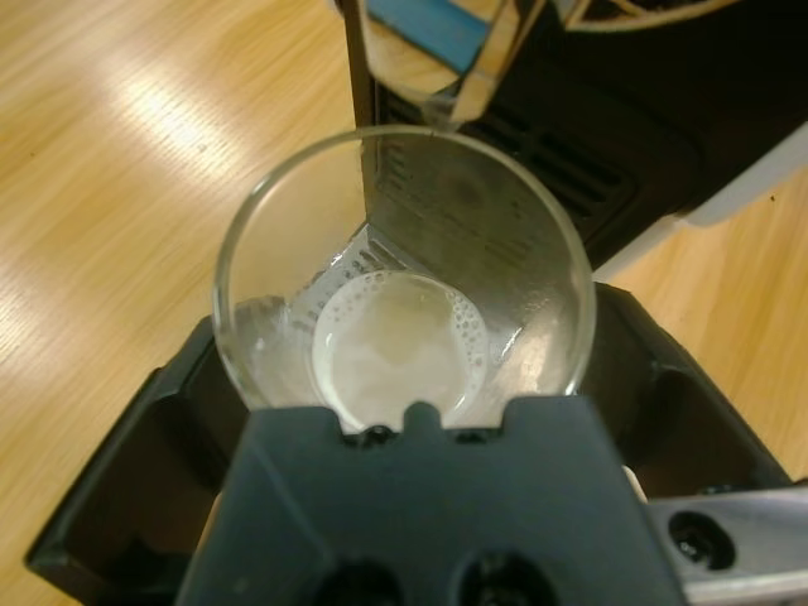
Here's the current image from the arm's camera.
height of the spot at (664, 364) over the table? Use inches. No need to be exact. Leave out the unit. 4
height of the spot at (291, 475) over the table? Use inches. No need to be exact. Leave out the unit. 5
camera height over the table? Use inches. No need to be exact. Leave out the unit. 7
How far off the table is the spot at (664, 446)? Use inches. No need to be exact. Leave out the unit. 4
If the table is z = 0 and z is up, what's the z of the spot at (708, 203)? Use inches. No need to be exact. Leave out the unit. 5
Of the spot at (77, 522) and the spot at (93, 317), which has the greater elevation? spot at (77, 522)
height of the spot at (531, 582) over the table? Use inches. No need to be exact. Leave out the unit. 5
